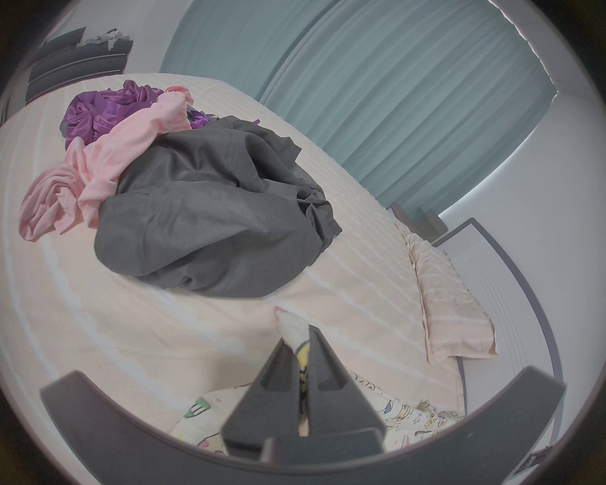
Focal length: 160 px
camera range to point x=156, y=188 (cm): 10.8
camera range to point x=344, y=157 (cm): 117.2
camera range to point x=188, y=279 (cm): 12.6
